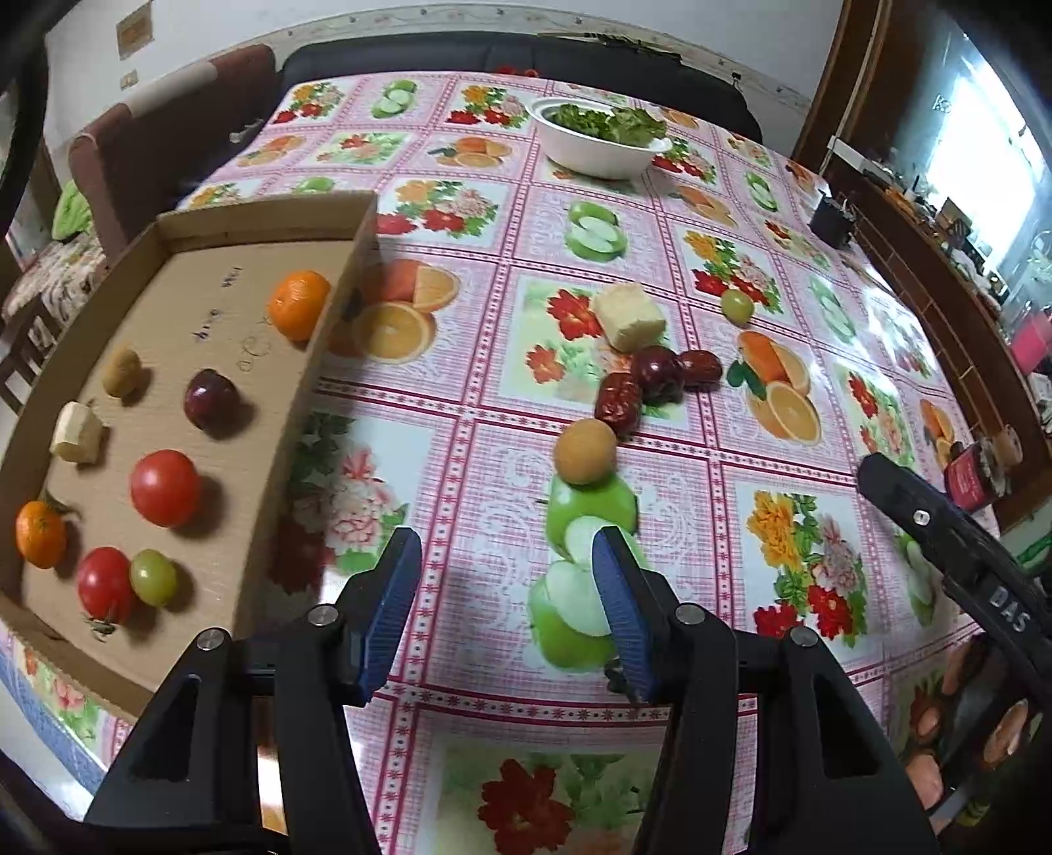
Question: In a photo editor, should I drag the tan round fruit located at column 586, row 449 left or right to bring it horizontally closer to the orange located at column 297, row 301? Format: JSON
Answer: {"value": "left"}

Question: To slide the tan round fruit located at column 586, row 449 away from the orange located at column 297, row 301, which way should I push it, left or right, from the camera's view? Format: JSON
Answer: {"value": "right"}

